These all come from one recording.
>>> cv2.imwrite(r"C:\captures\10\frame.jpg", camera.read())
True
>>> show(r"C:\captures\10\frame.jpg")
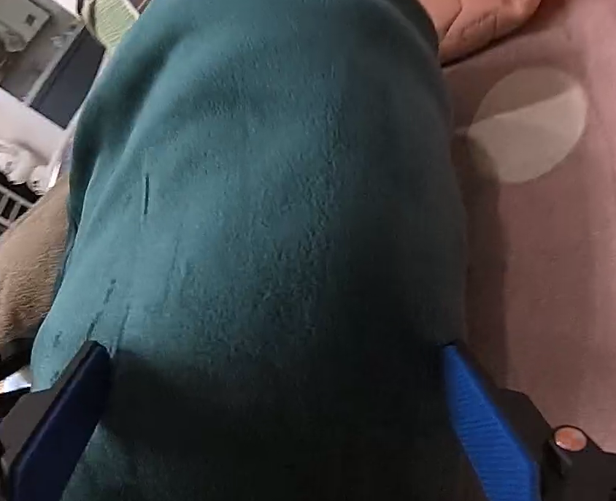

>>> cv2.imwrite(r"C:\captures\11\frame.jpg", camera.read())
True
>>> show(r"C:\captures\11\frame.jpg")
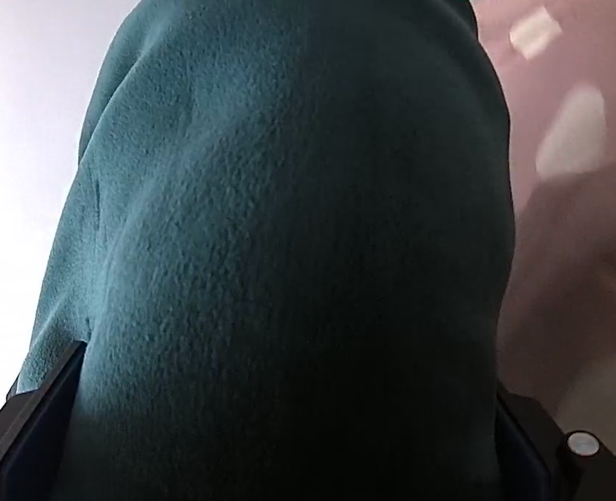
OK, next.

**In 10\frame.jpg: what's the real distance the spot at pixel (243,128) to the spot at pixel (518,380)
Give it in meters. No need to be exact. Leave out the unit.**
0.12

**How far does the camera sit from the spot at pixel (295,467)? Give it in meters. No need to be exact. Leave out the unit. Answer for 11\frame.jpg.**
0.08

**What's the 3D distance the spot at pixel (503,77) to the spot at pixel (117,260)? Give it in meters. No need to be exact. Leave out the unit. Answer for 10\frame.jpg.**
0.20

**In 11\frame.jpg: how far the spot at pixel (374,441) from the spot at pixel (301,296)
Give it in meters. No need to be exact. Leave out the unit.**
0.03

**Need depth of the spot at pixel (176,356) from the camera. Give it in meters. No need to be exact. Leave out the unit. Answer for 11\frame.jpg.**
0.08

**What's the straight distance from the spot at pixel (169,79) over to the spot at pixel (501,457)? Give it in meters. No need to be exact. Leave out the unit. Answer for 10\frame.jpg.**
0.15

